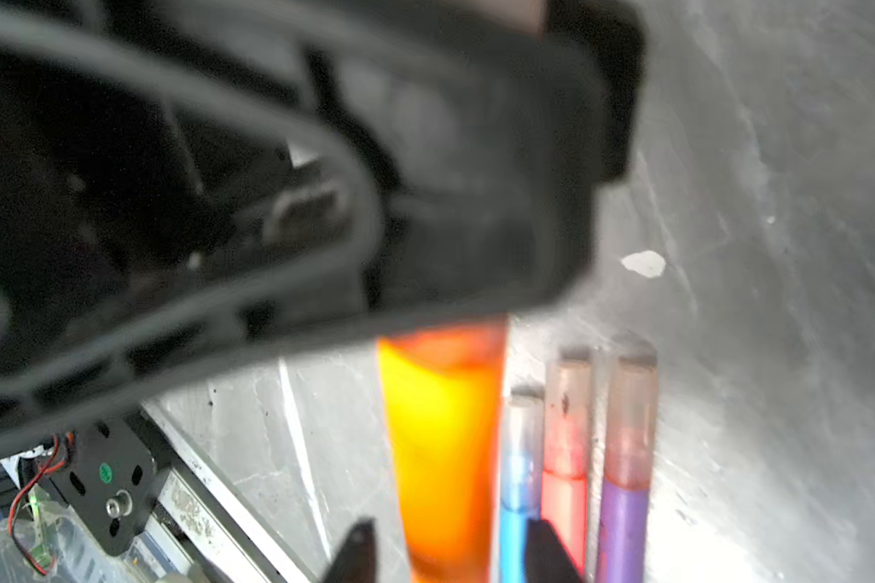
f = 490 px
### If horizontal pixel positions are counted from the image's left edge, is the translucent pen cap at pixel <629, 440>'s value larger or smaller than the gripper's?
Larger.

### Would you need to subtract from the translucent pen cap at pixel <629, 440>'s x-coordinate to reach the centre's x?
Yes.

